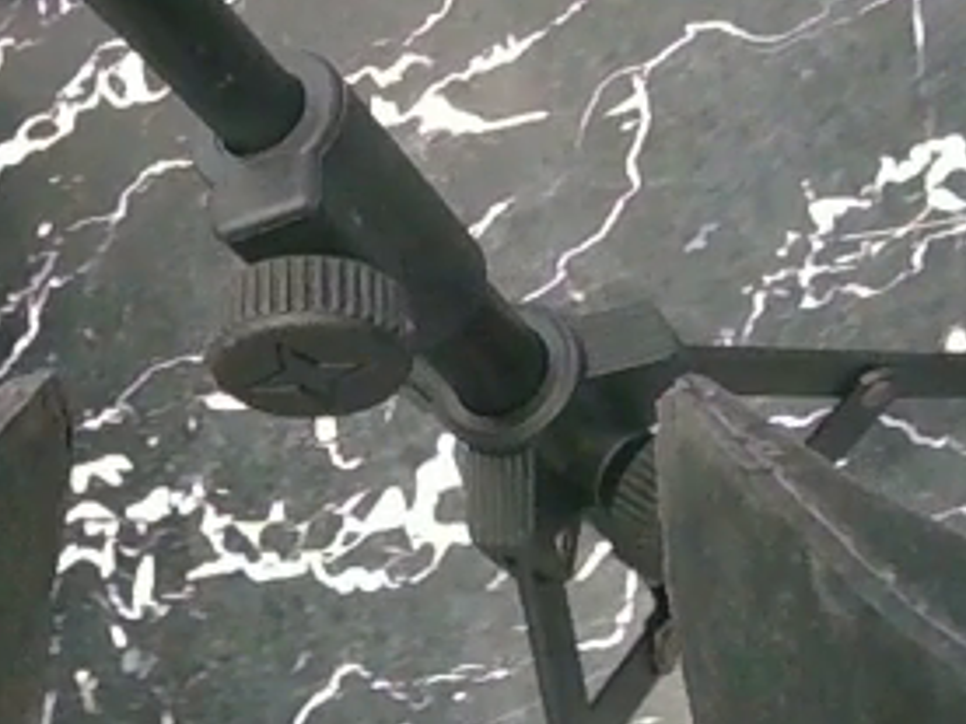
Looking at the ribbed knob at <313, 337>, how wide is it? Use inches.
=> Probably around 0.8 inches.
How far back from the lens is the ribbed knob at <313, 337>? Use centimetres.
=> 13.9 centimetres or so.
